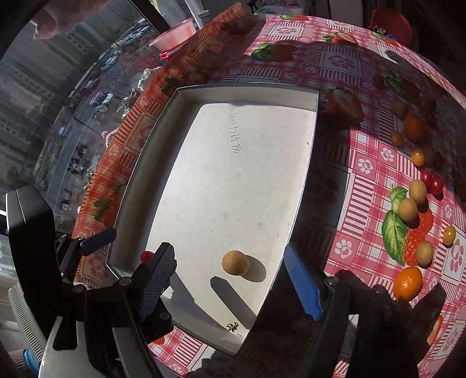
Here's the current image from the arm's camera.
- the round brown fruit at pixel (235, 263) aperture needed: 2.6 cm.
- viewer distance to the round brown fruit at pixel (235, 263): 15.8 cm.
